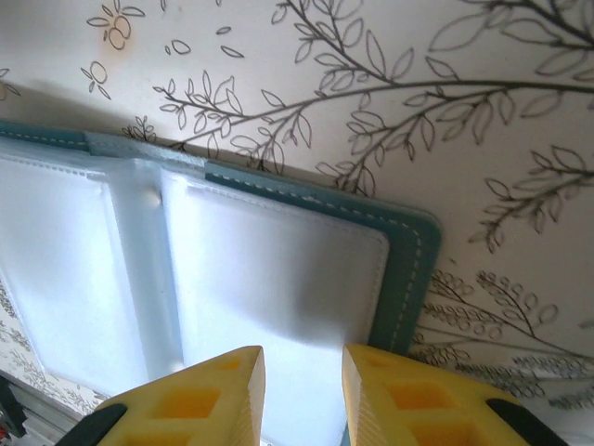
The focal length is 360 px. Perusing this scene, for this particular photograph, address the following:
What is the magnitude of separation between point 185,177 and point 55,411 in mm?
271

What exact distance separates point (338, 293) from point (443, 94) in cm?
4.9

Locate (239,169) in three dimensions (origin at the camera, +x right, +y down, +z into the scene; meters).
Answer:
(-0.015, -0.013, 0.088)

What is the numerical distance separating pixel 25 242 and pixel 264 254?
0.084m

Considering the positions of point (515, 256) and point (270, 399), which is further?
point (270, 399)

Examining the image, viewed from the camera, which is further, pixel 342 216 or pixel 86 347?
pixel 86 347

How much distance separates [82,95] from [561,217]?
122 mm

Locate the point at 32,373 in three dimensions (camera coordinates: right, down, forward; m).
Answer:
(-0.184, 0.104, 0.246)

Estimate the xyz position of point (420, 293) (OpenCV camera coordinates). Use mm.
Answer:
(27, 16, 82)

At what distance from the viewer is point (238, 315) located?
0.106m

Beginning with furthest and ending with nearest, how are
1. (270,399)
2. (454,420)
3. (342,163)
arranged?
(270,399)
(342,163)
(454,420)

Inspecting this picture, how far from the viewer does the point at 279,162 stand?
0.278 feet

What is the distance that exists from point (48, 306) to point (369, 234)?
0.120 metres

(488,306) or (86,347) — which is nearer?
(488,306)

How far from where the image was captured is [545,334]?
0.075 m

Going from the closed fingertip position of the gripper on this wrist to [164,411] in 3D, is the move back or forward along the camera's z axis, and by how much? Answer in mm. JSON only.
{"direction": "back", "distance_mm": 27}

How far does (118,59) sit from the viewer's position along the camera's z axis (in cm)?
9.2

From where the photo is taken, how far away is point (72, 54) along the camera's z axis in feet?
0.323

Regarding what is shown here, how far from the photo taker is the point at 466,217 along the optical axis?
71mm

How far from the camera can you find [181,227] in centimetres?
10.1

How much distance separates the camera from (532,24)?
0.179 feet

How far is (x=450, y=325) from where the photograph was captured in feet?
0.275

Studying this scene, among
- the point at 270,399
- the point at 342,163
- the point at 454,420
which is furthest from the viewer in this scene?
the point at 270,399

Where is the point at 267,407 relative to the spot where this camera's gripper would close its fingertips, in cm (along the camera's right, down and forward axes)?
(-1.2, 2.7, 2.8)

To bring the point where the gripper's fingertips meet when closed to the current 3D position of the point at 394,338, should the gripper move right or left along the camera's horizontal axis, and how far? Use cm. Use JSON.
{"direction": "right", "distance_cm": 2.2}

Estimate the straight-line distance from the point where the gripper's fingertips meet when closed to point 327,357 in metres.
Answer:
0.009
